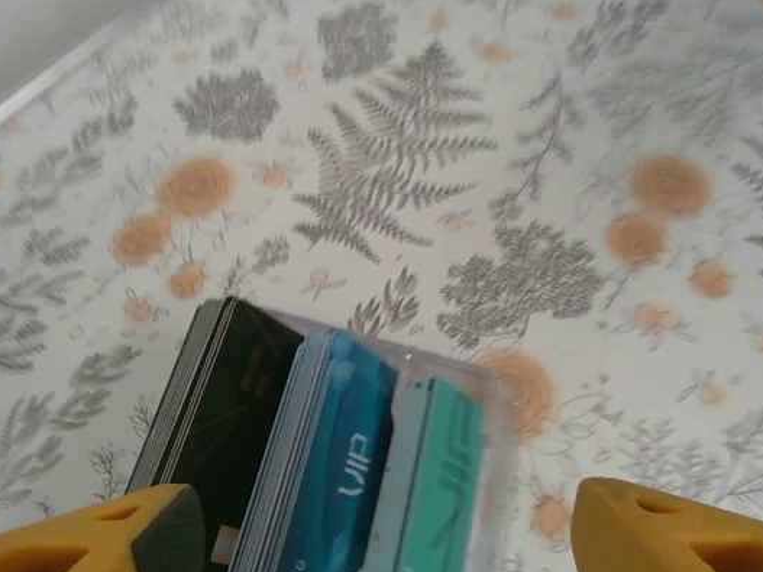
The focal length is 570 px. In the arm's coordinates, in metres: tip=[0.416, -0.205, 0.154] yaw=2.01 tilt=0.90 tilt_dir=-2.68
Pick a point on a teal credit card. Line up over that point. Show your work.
Teal credit card: pixel (432, 552)
Going straight down, the gripper lands at: (397, 544)
Error right in the image ≈ 0.011 m
Error up in the image ≈ -0.002 m
Image right, in the arm's axes = (cos(yaw), sin(yaw)) = (cos(2.01), sin(2.01)) = (-0.425, 0.905)
Image up, in the arm's axes = (-sin(yaw), cos(yaw)) = (-0.905, -0.425)
Move = error right * image right + error up * image up = 0.011 * (-0.425, 0.905) + (-0.002) * (-0.905, -0.425) = (-0.003, 0.011) m
Target = tip + move = (0.416, -0.205) + (-0.003, 0.011) = (0.413, -0.194) m
Distance to move = sqrt((-0.003)^2 + 0.011^2) = 0.011 m
Lined up before moving (within 0.02 m)? 0.011 < 0.02, so yes
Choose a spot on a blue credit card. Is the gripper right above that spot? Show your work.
Blue credit card: pixel (323, 551)
Going straight down, the gripper lands at: (397, 544)
Error right in the image ≈ -0.024 m
Error up in the image ≈ -0.001 m
Image right, in the arm's axes = (cos(yaw), sin(yaw)) = (cos(2.01), sin(2.01)) = (-0.425, 0.905)
Image up, in the arm's axes = (-sin(yaw), cos(yaw)) = (-0.905, -0.425)
Move = error right * image right + error up * image up = -0.024 * (-0.425, 0.905) + (-0.001) * (-0.905, -0.425) = (0.011, -0.021) m
Target = tip + move = (0.416, -0.205) + (0.011, -0.021) = (0.427, -0.226) m
Distance to move = sqrt(0.011^2 + (-0.021)^2) = 0.024 m
Lined up (within 0.02 m)? 0.024 >= 0.02, so no
